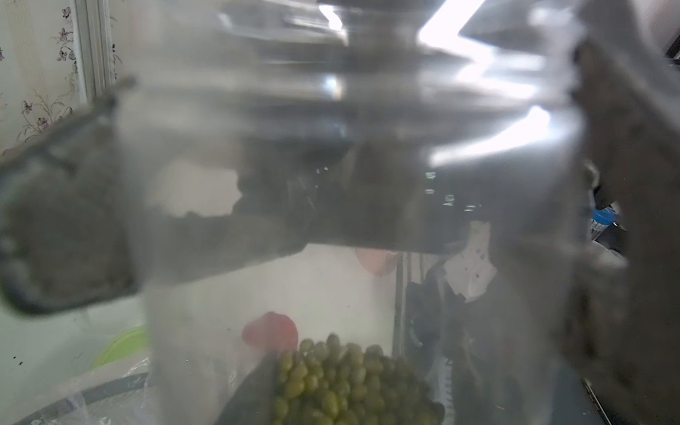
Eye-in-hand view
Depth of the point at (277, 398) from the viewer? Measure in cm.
The camera is 6.5 cm from the point at (277, 398).
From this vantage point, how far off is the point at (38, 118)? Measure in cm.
Maybe 68.1 cm.
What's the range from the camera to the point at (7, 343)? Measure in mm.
It's 451 mm away.
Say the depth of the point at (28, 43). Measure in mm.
Depth: 607 mm.
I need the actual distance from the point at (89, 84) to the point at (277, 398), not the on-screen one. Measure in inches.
Approximately 35.9 in.
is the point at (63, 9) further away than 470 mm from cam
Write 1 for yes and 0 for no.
1
